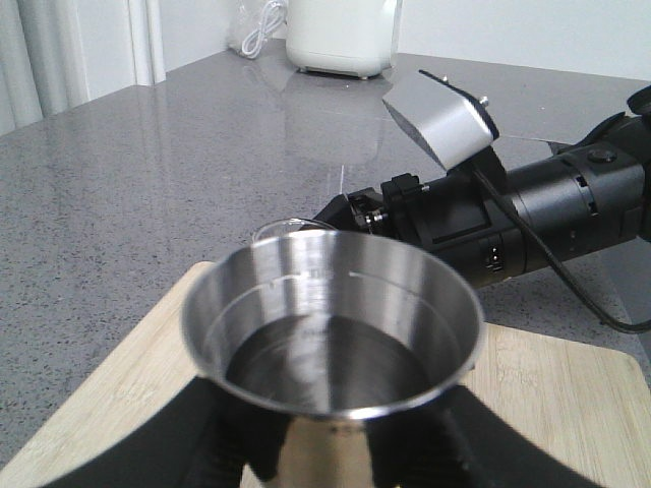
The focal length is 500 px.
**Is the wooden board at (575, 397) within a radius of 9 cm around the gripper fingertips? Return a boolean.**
False

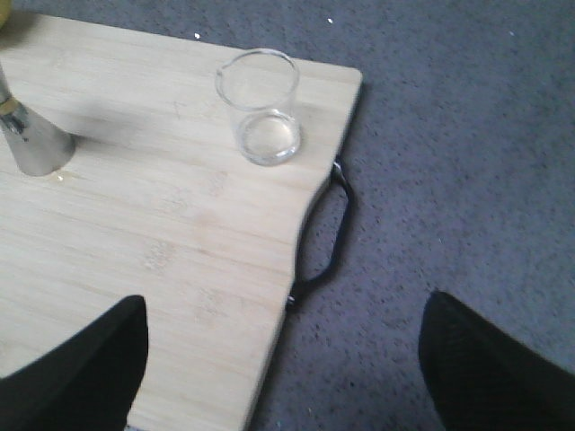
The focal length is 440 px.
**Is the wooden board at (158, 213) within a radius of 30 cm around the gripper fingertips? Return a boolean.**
True

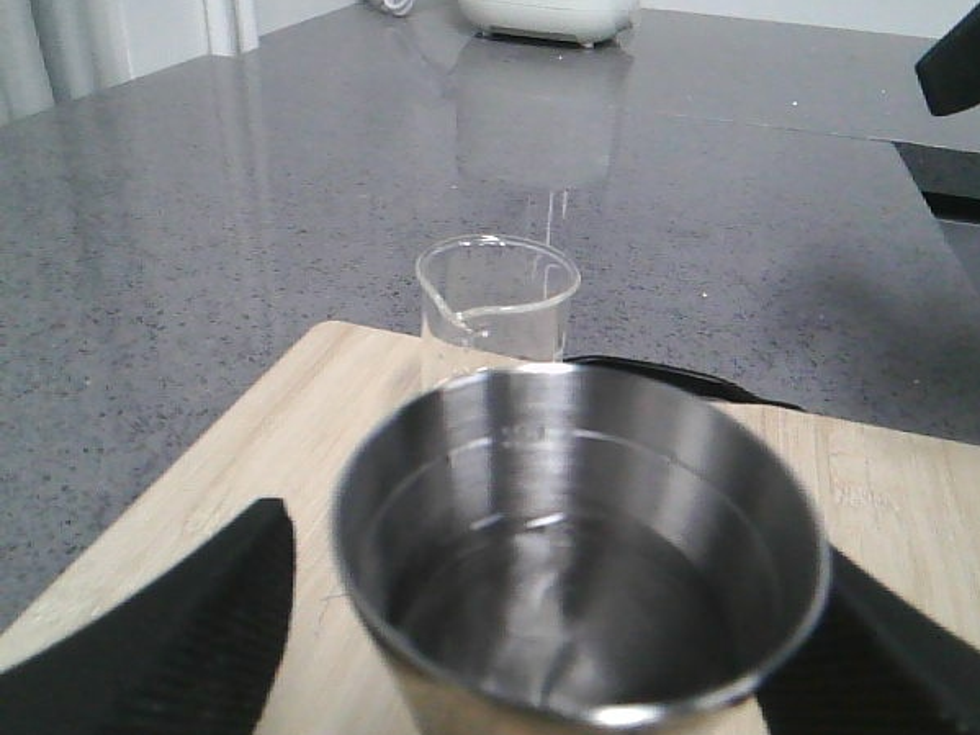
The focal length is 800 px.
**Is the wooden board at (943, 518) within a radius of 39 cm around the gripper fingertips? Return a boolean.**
True

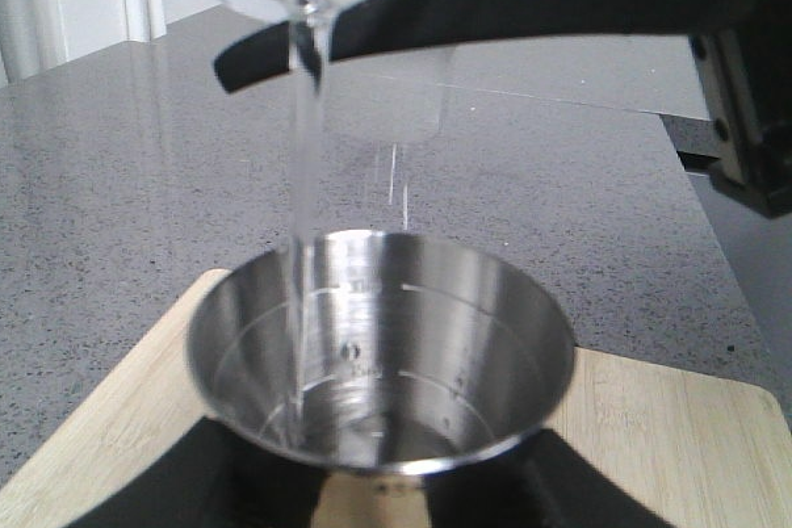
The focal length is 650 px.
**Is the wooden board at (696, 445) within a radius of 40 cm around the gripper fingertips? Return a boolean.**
True

